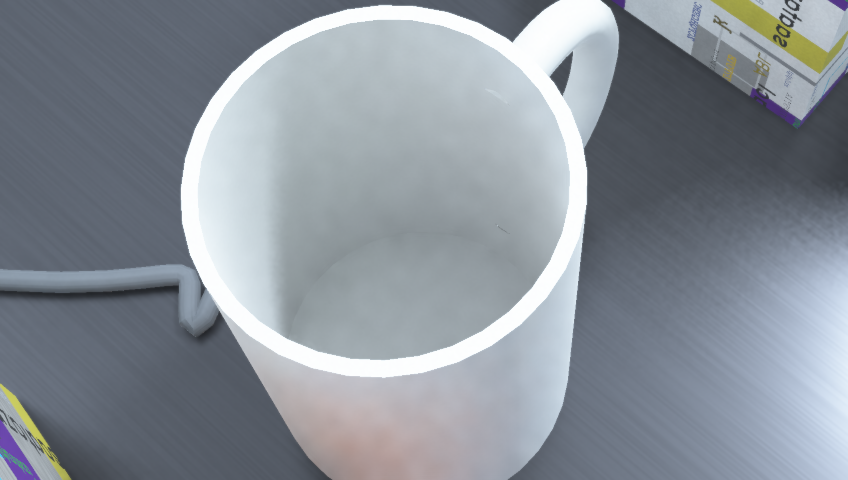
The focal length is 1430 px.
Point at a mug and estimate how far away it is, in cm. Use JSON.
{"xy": [404, 231], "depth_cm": 36.3}
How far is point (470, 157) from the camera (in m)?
0.316
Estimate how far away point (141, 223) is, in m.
0.375
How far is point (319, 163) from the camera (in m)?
0.313
